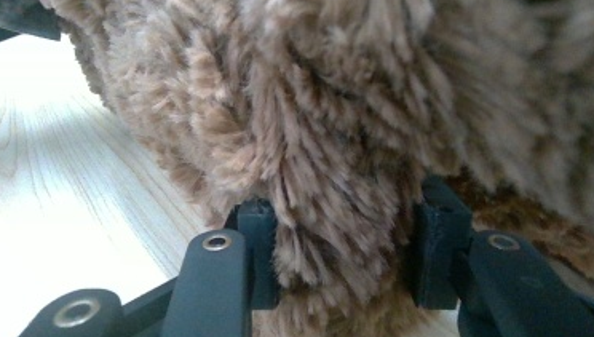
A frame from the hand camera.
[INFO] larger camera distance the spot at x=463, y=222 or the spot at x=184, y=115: The spot at x=184, y=115
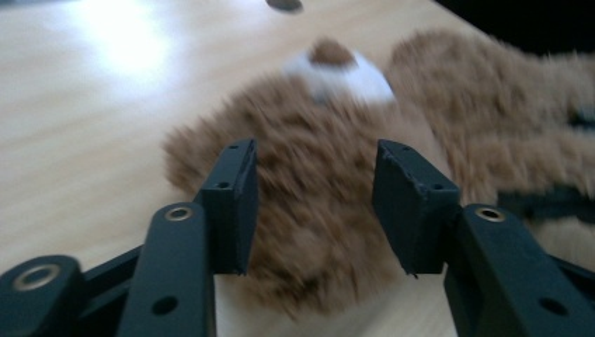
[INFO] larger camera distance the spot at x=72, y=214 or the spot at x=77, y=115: The spot at x=77, y=115
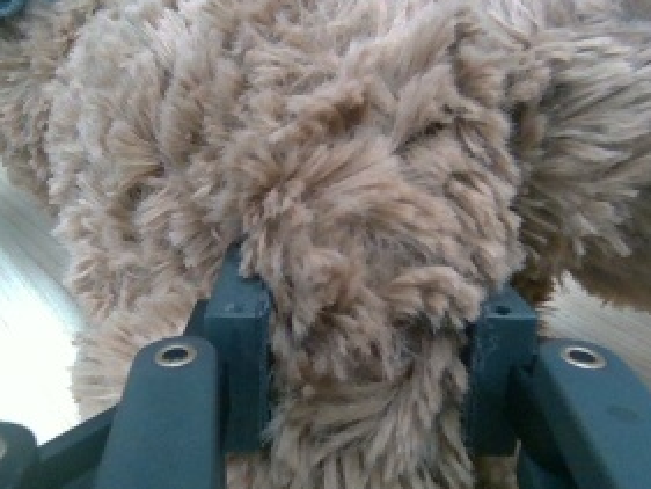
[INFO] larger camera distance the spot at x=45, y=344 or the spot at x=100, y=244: The spot at x=45, y=344
